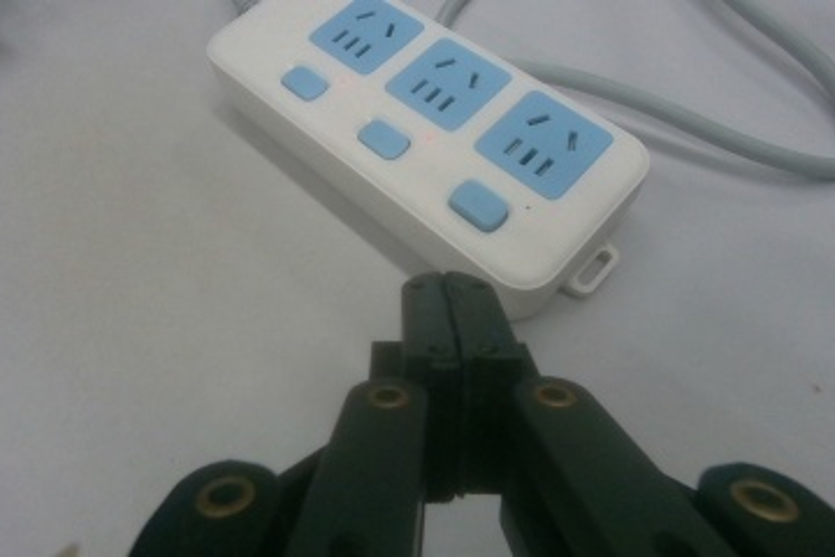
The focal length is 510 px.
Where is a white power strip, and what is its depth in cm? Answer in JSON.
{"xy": [492, 172], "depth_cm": 16.4}
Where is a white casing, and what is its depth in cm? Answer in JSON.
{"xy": [534, 251], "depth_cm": 15.1}
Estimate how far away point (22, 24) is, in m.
0.26
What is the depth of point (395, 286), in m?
0.18
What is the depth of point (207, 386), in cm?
17.3
